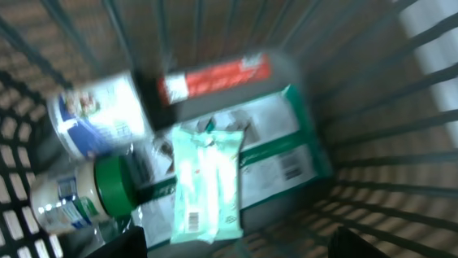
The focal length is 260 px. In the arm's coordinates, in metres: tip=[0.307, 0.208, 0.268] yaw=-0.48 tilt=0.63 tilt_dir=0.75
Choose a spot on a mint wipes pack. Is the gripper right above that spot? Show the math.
Mint wipes pack: pixel (283, 158)
Going straight down, the gripper lands at: (191, 198)
Error right in the image ≈ 0.121 m
Error up in the image ≈ 0.052 m
Image right, in the arm's axes = (cos(yaw), sin(yaw)) = (cos(-0.48), sin(-0.48)) = (0.887, -0.462)
Image up, in the arm's axes = (-sin(yaw), cos(yaw)) = (0.462, 0.887)
Move = error right × image right + error up × image up = 0.121 × (0.887, -0.462) + 0.052 × (0.462, 0.887) = (0.131, -0.010) m
New position = tip + move = (0.307, 0.208) + (0.131, -0.010) = (0.438, 0.198) m
Distance to move = √(0.131² + (-0.010)²) = 0.131 m
Lined up (within 0.02 m)? 0.131 ≥ 0.02, so no
